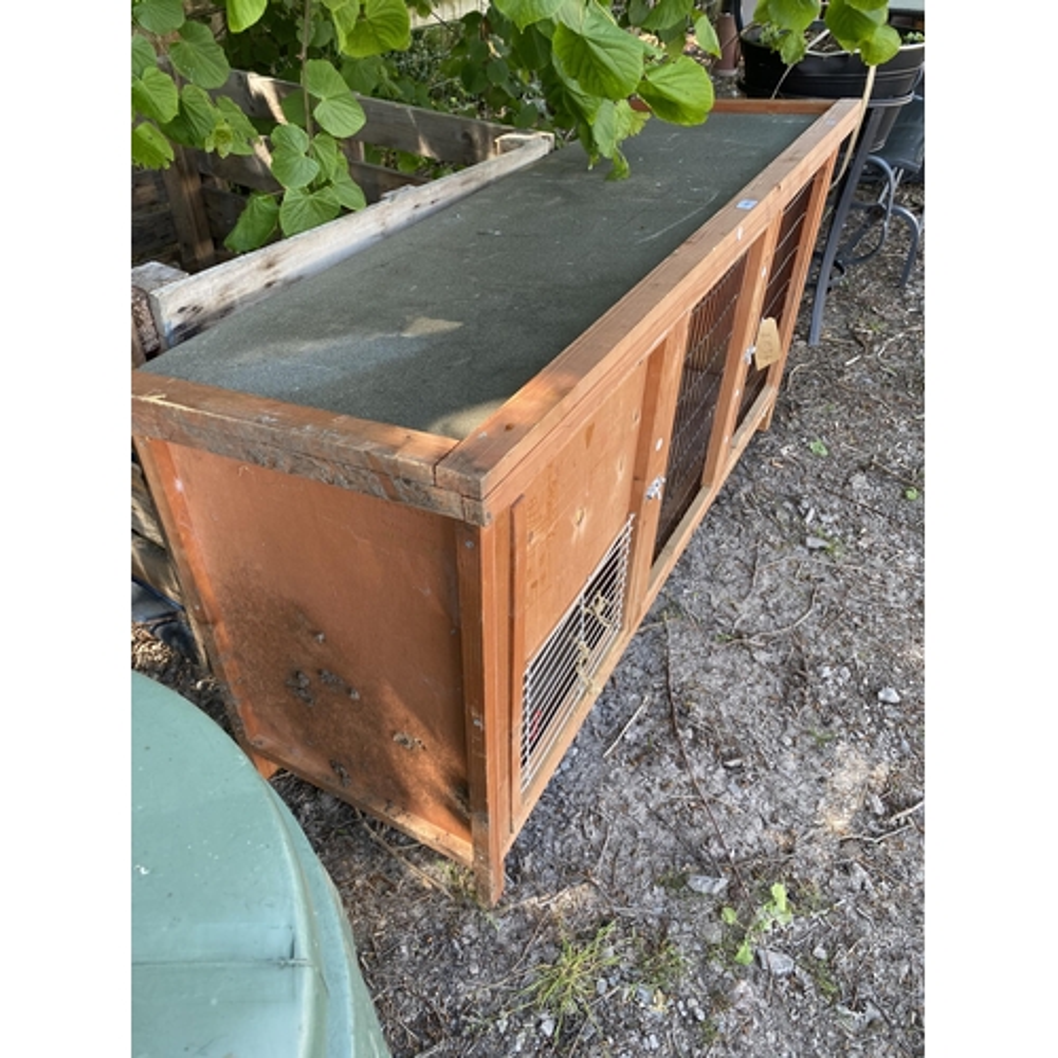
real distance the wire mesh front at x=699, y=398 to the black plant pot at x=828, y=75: 0.97 m
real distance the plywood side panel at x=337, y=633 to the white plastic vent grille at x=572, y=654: 0.37 m
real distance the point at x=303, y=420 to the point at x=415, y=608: 0.25 m
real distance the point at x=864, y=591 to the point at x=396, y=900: 1.08 m
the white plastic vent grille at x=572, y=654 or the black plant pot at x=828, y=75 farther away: the black plant pot
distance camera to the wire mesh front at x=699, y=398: 1.87 m
